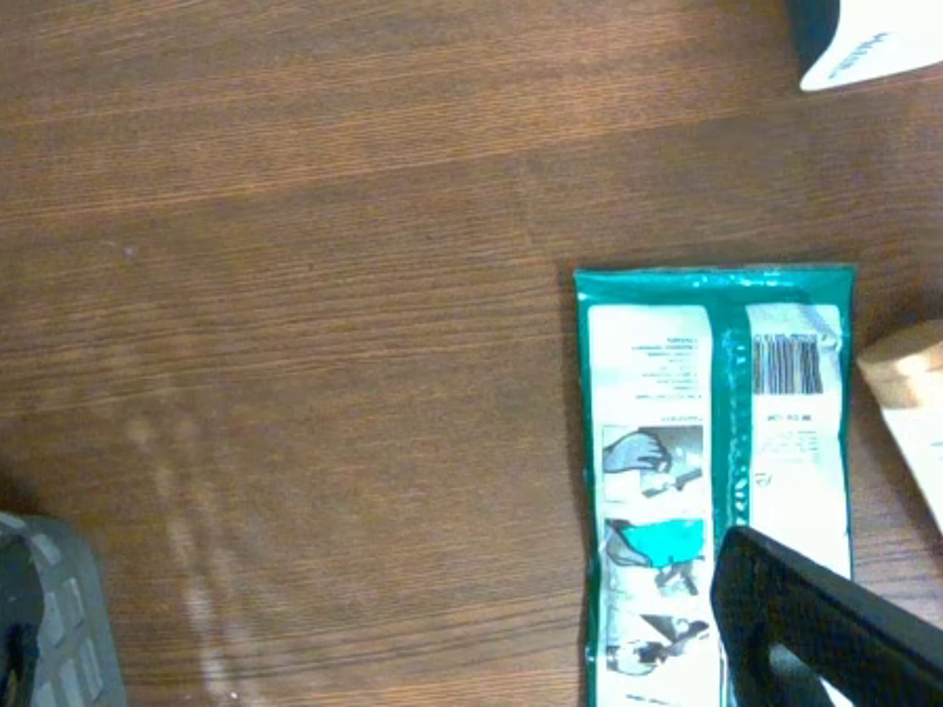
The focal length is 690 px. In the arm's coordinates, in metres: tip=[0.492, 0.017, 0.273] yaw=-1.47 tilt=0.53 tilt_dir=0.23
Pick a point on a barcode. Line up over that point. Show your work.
Barcode: pixel (784, 352)
Going straight down, the gripper lands at: (418, 425)
Offset right in the image: about 0.187 m
Offset up in the image: about 0.040 m
Image right, in the arm's axes = (cos(yaw), sin(yaw)) = (cos(-1.47), sin(-1.47)) = (0.101, -0.995)
Image up, in the arm's axes = (-sin(yaw), cos(yaw)) = (0.995, 0.101)
Move = offset right * image right + offset up * image up = 0.187 * (0.101, -0.995) + 0.040 * (0.995, 0.101) = (0.059, -0.182) m
New position = tip + move = (0.492, 0.017) + (0.059, -0.182) = (0.551, -0.165) m
Length of the move = sqrt(0.059^2 + (-0.182)^2) = 0.191 m
Already lined up (within 0.02 m)? 0.191 >= 0.02, so no
